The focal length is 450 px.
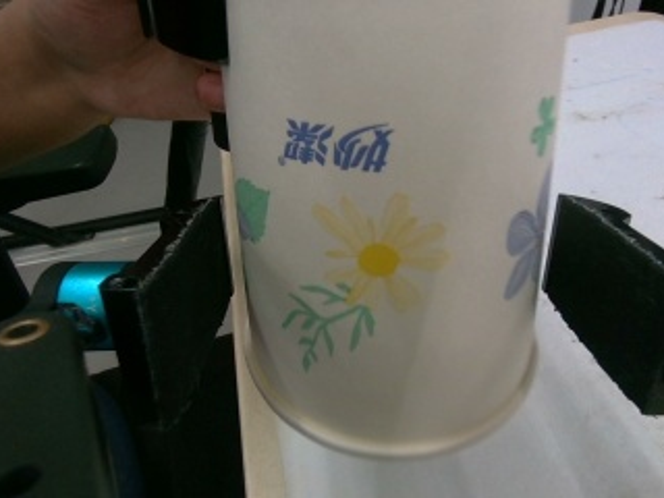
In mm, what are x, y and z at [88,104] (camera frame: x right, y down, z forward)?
(-111, -66, 211)

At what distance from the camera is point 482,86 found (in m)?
0.065

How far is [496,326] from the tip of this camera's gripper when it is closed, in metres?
0.035

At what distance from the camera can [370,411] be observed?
0.085 m

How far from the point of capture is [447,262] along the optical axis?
0.244 feet

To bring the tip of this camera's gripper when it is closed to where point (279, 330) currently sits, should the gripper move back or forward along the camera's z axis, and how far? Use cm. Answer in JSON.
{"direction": "back", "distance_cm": 2.4}

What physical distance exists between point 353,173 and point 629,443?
170mm

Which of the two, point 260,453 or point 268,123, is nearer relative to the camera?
point 268,123

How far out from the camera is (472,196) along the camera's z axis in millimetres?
71

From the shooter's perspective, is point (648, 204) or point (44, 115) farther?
point (648, 204)

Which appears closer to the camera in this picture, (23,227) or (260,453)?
(260,453)

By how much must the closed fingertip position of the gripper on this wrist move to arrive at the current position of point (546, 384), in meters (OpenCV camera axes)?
(0.079, 0.052, 0.078)

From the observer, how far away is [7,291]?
0.421 meters

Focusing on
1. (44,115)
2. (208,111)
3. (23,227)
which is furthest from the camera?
(23,227)

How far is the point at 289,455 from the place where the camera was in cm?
18.4

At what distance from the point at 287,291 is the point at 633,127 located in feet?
1.210

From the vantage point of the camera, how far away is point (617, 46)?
0.466 m

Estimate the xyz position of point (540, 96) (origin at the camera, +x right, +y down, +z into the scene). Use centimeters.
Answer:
(3.3, -2.4, 7.0)

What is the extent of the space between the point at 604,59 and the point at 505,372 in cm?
48.5

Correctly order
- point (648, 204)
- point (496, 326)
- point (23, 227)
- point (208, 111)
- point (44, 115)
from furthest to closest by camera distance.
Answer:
point (23, 227) → point (648, 204) → point (44, 115) → point (208, 111) → point (496, 326)

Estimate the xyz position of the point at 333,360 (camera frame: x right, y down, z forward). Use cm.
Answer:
(0.0, 2.1, 8.3)

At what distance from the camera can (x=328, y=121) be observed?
6.8 centimetres

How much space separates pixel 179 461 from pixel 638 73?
509 mm

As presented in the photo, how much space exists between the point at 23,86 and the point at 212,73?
0.114m

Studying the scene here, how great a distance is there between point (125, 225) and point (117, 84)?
1409mm

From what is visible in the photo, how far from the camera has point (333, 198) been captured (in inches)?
2.85

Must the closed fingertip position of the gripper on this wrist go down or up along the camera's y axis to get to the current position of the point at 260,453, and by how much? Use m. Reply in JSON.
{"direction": "down", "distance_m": 0.078}
